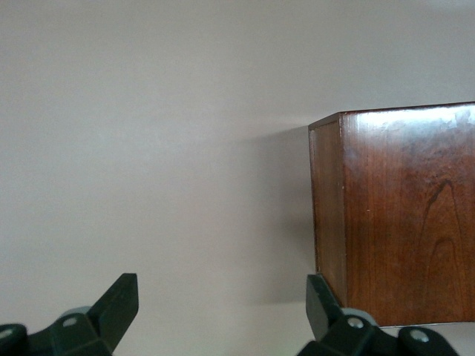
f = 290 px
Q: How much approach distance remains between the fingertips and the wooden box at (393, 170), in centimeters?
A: 27.3 centimeters.
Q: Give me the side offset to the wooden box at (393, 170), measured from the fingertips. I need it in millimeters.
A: Right by 242 millimeters.
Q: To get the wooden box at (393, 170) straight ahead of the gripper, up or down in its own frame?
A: Up.
